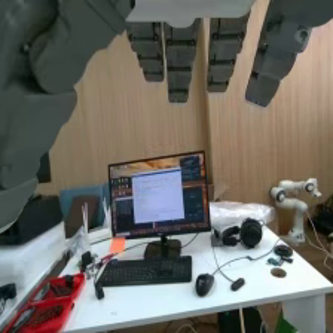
If I'm looking through this camera, how far away is the keyboard at (146,271)?
0.95 m.
Would the monitor at (159,195) be farther from the viewpoint than the point at (245,177)?
No.
How distant is the keyboard at (146,271) from the point at (124,51)?
2.25 m.
